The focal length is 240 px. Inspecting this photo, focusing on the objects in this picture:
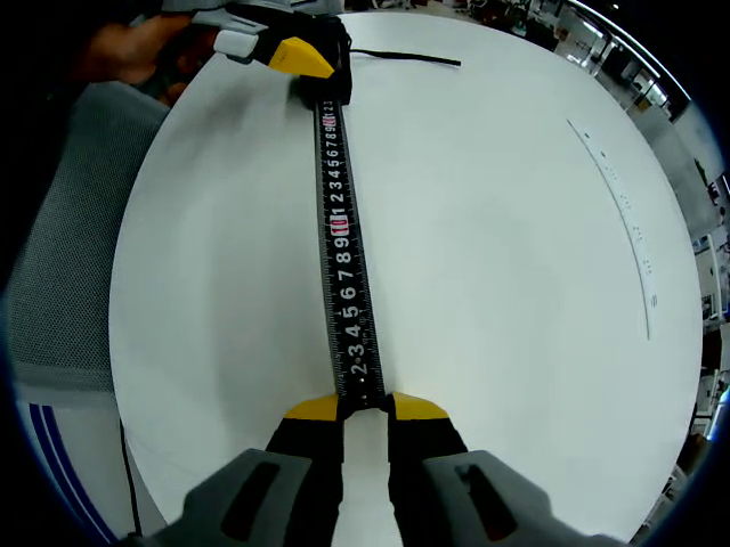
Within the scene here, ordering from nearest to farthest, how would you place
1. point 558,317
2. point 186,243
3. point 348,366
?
point 348,366
point 558,317
point 186,243

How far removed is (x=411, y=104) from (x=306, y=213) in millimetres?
147

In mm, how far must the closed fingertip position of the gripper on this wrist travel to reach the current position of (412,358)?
29

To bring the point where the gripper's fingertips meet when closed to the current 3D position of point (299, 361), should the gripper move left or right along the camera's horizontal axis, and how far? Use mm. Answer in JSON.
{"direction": "left", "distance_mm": 43}

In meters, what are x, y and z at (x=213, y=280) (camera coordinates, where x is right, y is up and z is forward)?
(-0.106, 0.000, 0.144)

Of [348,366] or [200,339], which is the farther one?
[200,339]

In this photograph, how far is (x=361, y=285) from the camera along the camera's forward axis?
4.83 inches

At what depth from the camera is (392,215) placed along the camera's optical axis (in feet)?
0.493

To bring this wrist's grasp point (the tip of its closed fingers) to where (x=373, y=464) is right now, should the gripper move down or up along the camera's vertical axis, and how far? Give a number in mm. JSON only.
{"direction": "down", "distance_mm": 50}

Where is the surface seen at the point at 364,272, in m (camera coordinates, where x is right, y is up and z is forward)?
(-0.001, 0.004, 0.125)

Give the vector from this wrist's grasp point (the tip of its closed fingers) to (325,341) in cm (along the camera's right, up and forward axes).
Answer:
(-2.7, 2.7, 0.8)

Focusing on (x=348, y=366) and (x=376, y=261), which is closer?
(x=348, y=366)

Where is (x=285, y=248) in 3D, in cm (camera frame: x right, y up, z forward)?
(-5.1, 2.0, 14.7)

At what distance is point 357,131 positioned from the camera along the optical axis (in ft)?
0.555

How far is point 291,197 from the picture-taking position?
15.6cm

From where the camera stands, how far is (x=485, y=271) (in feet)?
0.460

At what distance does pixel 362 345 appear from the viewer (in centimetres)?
11.4

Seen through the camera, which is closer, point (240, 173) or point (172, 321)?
point (172, 321)

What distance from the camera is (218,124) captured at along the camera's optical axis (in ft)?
0.608

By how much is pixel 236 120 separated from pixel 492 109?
0.877 feet

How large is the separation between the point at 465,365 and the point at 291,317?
108 mm

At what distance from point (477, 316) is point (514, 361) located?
0.042 meters

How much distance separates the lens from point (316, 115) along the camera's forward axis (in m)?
0.158

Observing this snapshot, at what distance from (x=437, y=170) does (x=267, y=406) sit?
0.197m

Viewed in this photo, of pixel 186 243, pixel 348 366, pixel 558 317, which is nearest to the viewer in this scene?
pixel 348 366

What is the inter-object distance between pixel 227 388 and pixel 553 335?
0.224 meters

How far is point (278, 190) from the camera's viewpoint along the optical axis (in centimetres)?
15.8
